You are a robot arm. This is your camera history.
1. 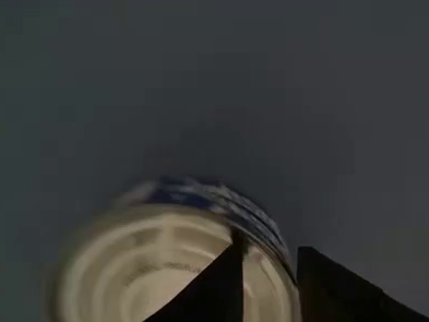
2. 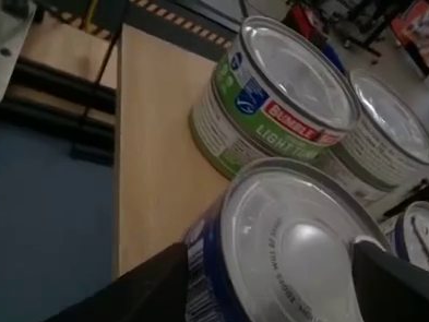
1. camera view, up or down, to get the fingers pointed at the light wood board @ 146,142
up
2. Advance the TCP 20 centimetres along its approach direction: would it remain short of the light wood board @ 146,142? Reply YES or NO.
NO.
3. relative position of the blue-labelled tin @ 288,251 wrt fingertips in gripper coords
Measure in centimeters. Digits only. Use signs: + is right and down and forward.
(0.5, -0.2, 0.1)
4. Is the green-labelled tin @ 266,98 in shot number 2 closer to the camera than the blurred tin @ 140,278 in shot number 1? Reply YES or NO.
NO.
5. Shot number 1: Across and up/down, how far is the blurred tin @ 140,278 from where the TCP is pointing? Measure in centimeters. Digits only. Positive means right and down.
(-3.9, 0.4)
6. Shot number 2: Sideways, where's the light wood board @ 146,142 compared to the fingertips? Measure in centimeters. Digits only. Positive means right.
-6.0
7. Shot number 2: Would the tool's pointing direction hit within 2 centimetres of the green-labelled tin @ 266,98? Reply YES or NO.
NO.
